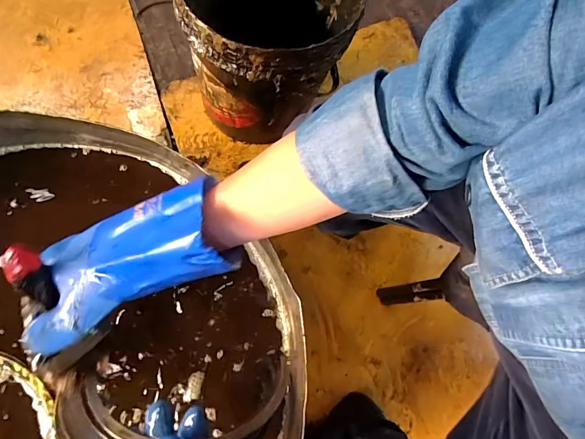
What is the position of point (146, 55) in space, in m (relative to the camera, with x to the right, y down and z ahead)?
(-0.328, -0.368, 0.801)

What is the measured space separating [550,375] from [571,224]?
5.59 inches

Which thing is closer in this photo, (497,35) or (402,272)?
(497,35)

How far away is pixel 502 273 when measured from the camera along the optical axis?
0.26 metres

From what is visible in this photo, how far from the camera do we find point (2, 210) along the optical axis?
1.444 feet

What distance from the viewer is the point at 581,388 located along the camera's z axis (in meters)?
0.28

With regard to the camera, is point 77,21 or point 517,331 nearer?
point 517,331

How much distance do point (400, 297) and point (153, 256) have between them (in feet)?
1.79

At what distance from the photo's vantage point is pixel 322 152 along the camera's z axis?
291mm

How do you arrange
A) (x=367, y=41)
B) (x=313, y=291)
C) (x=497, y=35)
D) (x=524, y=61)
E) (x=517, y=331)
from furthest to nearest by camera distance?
(x=367, y=41), (x=313, y=291), (x=517, y=331), (x=497, y=35), (x=524, y=61)

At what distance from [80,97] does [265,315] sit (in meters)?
0.66

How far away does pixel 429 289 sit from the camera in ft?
2.14

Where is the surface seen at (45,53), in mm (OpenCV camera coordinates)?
(-554, -372, 794)

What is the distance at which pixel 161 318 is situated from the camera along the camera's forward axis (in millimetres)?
439

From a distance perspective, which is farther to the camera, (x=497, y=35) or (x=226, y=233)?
(x=226, y=233)

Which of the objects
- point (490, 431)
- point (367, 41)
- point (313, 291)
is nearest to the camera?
point (490, 431)

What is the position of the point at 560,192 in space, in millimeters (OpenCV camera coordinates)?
(152, -16, 218)

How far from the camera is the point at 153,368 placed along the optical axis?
0.43m

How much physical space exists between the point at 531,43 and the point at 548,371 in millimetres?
243

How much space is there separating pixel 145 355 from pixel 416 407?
54.9 cm

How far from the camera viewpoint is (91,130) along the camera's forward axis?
421 millimetres

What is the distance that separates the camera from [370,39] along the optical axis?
861 mm

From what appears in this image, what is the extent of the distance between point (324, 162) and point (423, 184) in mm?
81
